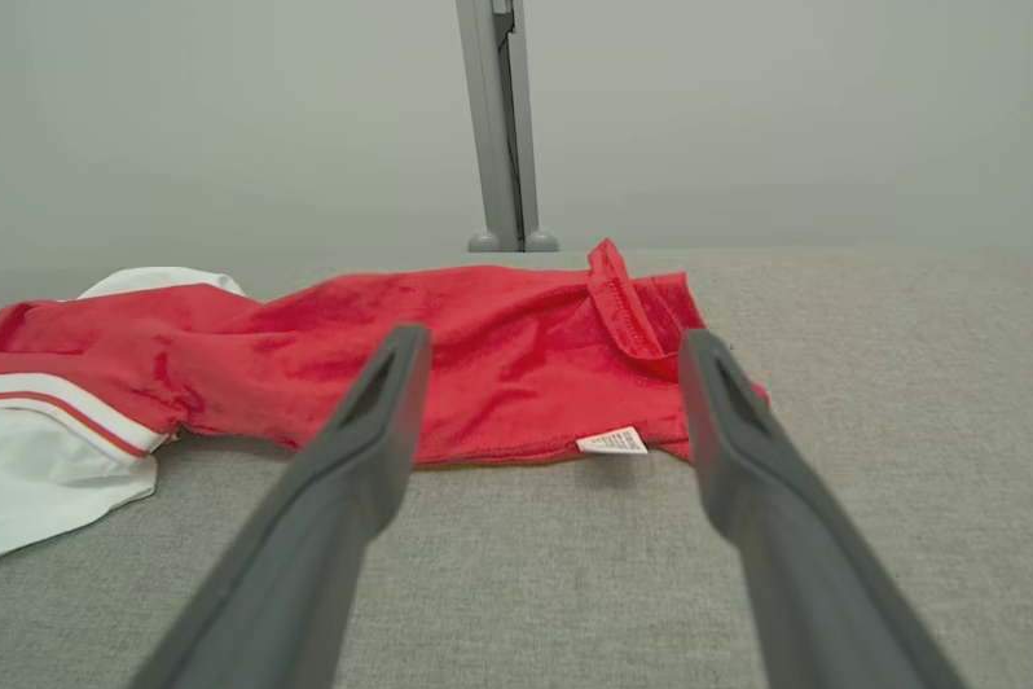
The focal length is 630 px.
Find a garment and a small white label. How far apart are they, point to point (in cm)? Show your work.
Garment: at (95, 372), depth ≈ 27.6 cm
Small white label: at (619, 443), depth ≈ 26.4 cm
Difference in the image plane ≈ 23.3 cm
Depth difference = 27.6 − 26.4 = 1.2 cm
Distance = √(difference in the image plane² + depth difference²) = √(23.3² + 1.2²) = 23.3 cm
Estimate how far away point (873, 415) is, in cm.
29.4
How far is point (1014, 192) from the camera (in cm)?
66.5
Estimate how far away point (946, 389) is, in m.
0.309
